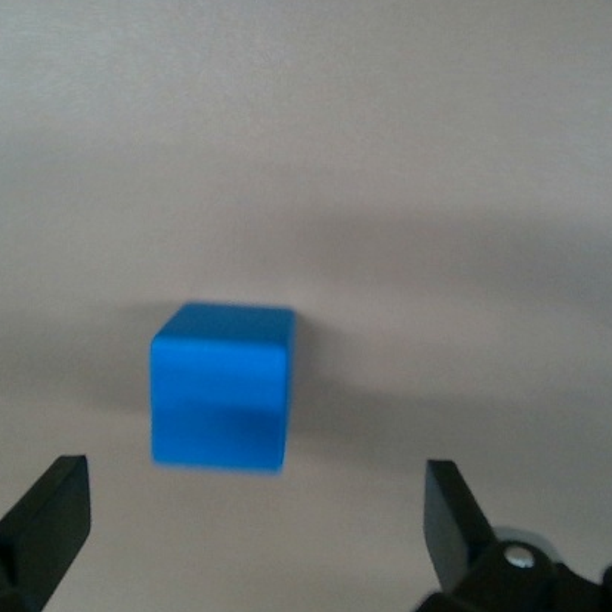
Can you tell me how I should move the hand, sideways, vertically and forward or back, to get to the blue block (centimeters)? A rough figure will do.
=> Left: 2 cm, up: 2 cm, forward: 4 cm.
